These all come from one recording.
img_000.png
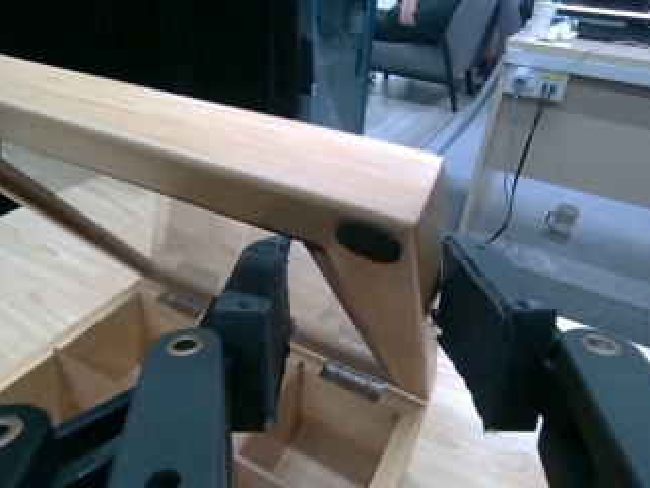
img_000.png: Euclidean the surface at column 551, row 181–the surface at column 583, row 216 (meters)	0.63
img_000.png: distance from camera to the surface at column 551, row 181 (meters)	1.52
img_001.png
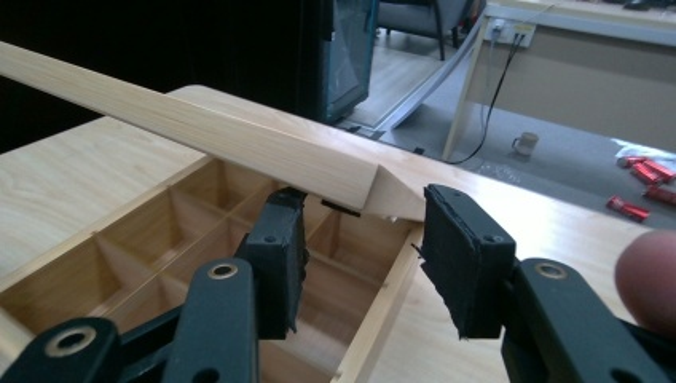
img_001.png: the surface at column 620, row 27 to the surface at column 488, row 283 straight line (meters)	1.59
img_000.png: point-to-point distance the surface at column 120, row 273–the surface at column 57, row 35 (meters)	0.92
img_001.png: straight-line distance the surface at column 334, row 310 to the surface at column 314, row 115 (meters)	1.50
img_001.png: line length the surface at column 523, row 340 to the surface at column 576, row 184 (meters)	2.01
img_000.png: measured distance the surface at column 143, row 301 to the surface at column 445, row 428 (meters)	0.25
